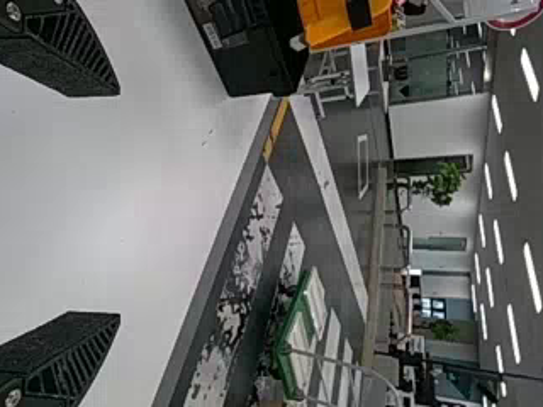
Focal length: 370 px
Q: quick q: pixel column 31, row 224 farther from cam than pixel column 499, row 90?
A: No
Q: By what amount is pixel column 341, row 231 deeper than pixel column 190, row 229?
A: 4.56 m
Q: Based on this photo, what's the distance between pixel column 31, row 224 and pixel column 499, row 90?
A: 8.57 m
